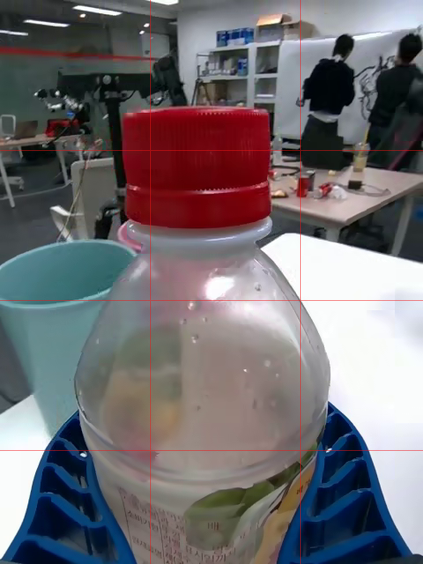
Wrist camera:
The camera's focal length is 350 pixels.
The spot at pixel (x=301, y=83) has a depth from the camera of nineteen feet.
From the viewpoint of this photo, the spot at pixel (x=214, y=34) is twenty-three feet away.
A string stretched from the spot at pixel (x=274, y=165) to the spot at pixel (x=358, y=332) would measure seven feet.
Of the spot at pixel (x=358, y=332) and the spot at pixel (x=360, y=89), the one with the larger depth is the spot at pixel (x=360, y=89).
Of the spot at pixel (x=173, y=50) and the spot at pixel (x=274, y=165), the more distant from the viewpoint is the spot at pixel (x=173, y=50).
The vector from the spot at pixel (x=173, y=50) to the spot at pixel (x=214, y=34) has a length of four feet.
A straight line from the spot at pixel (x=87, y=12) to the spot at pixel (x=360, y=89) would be seventeen feet long.
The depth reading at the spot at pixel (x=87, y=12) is twenty-one feet.
